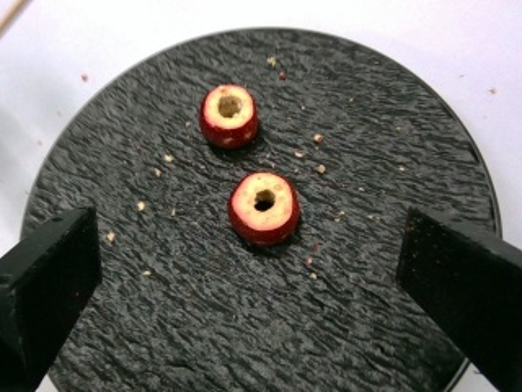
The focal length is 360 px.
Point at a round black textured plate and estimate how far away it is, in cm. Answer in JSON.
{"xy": [216, 314], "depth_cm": 15.0}
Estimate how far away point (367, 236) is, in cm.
14.9
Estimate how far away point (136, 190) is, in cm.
18.5
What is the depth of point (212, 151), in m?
0.186
